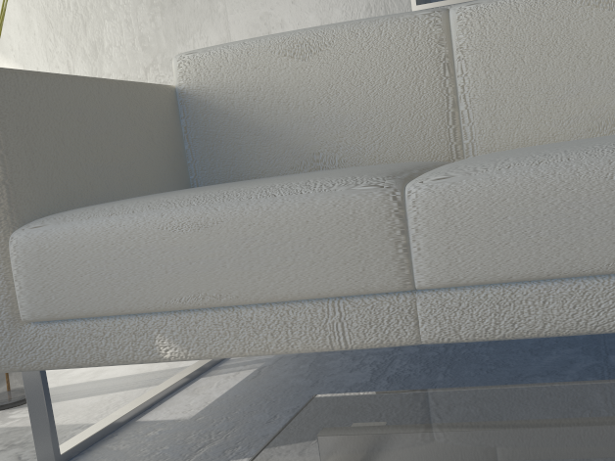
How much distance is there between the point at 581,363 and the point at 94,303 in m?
0.82

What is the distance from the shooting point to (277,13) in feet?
6.40

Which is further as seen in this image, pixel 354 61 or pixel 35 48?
pixel 35 48

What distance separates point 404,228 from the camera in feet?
3.49

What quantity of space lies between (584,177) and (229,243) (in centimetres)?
45

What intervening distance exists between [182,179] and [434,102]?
0.53m

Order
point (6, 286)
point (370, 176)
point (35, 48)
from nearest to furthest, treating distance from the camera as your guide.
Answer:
point (370, 176) < point (6, 286) < point (35, 48)

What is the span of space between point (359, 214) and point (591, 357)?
2.12ft

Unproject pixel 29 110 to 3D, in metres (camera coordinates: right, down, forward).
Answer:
(-0.41, -0.18, 1.32)

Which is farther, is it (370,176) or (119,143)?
(119,143)

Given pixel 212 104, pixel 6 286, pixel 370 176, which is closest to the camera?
pixel 370 176

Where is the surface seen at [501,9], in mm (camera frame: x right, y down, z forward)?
(352, -399, 1579)

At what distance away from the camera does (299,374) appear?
1664 mm

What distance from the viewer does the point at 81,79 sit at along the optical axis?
1.46 meters

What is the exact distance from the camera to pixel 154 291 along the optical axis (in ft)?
3.83

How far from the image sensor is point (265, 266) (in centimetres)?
112

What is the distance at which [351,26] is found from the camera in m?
1.67

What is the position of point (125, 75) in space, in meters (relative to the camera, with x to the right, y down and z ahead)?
(-0.43, -0.36, 2.08)

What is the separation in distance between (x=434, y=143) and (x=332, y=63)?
0.82 ft

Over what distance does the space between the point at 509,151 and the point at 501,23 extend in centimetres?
46

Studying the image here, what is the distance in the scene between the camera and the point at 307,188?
1108 mm

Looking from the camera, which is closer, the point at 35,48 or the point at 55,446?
the point at 55,446

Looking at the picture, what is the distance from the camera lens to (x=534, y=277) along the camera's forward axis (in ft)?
3.35
